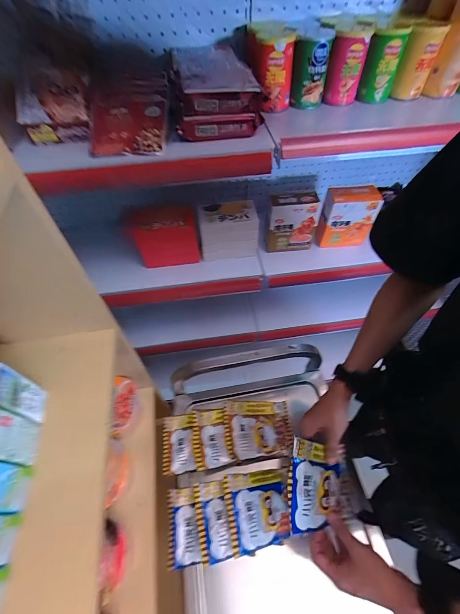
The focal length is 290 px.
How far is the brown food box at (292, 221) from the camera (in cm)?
74.3
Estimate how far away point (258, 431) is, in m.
0.663
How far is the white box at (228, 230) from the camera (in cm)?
75.1
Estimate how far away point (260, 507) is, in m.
0.565
